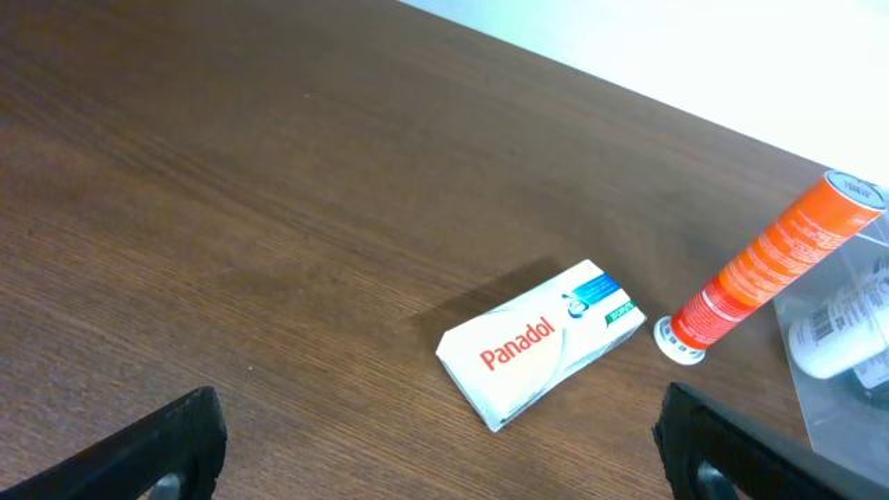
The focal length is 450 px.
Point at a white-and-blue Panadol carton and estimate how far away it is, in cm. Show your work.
Position in the image: (517, 349)
Edge pixels: (514, 299), (569, 376)
Apparent size = √((569 − 514)² + (376 − 299)²) = 95 px
Real size ≈ 5.0 cm
Distance = focal length × real size ÷ apparent size = 450 × 5.0 ÷ 95 = 23.7 cm
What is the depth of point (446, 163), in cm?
37.2
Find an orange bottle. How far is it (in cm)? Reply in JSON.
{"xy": [841, 203], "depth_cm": 19.7}
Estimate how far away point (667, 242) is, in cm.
37.1
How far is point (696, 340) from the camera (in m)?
0.278
